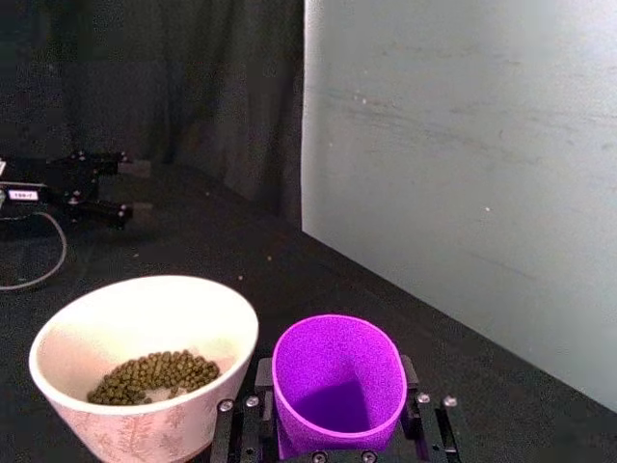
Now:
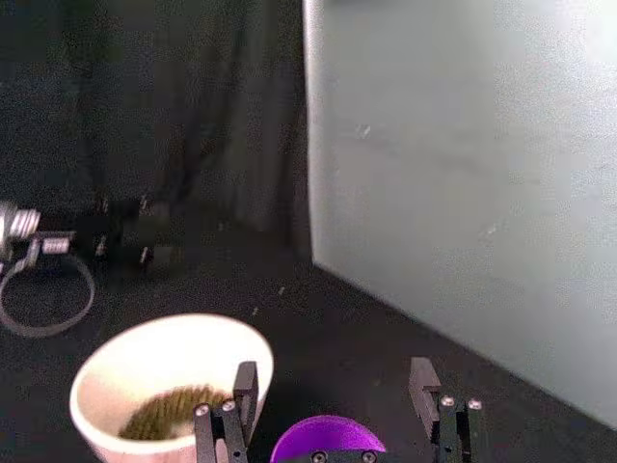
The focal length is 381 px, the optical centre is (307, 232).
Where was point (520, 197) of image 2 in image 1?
[519, 176]
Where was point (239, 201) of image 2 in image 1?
[227, 168]
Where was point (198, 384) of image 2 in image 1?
[176, 350]
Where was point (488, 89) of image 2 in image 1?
[496, 60]
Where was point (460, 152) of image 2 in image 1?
[461, 127]
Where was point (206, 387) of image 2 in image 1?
[185, 353]
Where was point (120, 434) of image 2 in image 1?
[87, 397]
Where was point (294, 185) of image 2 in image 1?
[286, 155]
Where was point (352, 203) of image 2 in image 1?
[345, 176]
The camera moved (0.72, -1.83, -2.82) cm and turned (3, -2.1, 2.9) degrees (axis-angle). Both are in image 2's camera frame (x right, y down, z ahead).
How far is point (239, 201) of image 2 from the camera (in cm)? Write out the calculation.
In image 1: (227, 168)
Lens distortion: small
With the camera's turn undone = (227, 168) rotated by (-3, 2.1, -2.9) degrees = (239, 192)
Shift in y = 192 - 201 = -9 px, too small to triangulate
Depth ≈ 100.8 cm
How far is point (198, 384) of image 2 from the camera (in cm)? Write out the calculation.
In image 1: (176, 350)
Lens distortion: small
With the camera's turn undone = (176, 350) rotated by (-3, 2.1, -2.9) degrees = (196, 377)
Shift in y = 377 - 384 = -7 px, too small to triangulate
Depth ≈ 32.9 cm
